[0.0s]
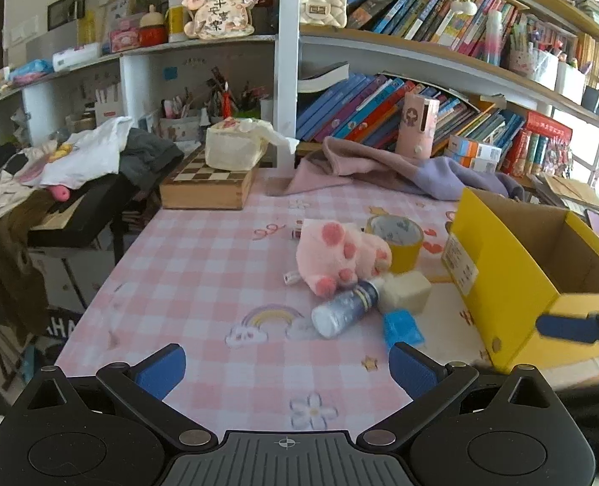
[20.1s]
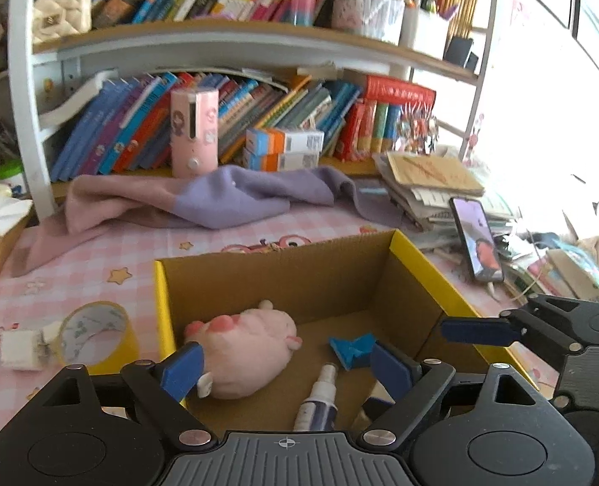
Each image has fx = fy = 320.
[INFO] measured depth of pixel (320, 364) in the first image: 27 centimetres
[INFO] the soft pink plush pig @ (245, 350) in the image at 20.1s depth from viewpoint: 23 centimetres
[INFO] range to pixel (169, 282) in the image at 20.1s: 24 centimetres
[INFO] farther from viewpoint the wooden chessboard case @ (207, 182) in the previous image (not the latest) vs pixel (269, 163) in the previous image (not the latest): pixel (269, 163) in the previous image (not the latest)
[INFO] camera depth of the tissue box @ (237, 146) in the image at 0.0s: 50 centimetres
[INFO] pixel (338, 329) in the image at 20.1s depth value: 35 centimetres
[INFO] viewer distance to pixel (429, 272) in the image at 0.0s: 40 centimetres
